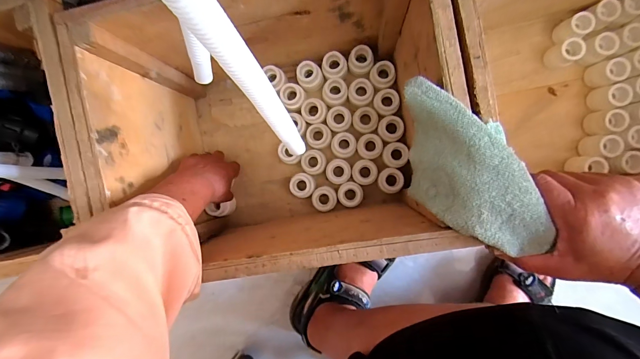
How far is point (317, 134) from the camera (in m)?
0.513
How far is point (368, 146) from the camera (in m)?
0.511
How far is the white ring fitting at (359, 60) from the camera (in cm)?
52.4
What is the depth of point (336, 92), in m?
0.515
